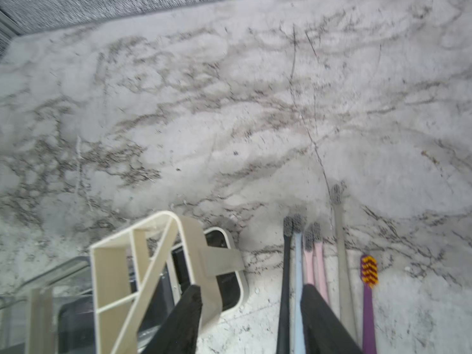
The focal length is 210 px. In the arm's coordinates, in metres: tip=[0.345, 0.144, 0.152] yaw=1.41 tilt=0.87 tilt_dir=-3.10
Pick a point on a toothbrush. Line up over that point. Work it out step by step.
Toothbrush: at (368, 261)
Going straight down, the gripper lands at: (283, 283)
Offset right in the image ≈ 0.081 m
Offset up in the image ≈ 0.019 m
Image right, in the arm's axes = (cos(yaw), sin(yaw)) = (cos(1.41), sin(1.41)) = (0.160, 0.987)
Image up, in the arm's axes = (-sin(yaw), cos(yaw)) = (-0.987, 0.160)
Move = offset right × image right + offset up × image up = 0.081 × (0.160, 0.987) + 0.019 × (-0.987, 0.160) = (-0.006, 0.083) m
Goal = tip + move = (0.345, 0.144) + (-0.006, 0.083) = (0.339, 0.227) m
Distance to move = √((-0.006)² + 0.083²) = 0.083 m
Lined up to begin with (within 0.02 m)? 0.083 ≥ 0.02, so no
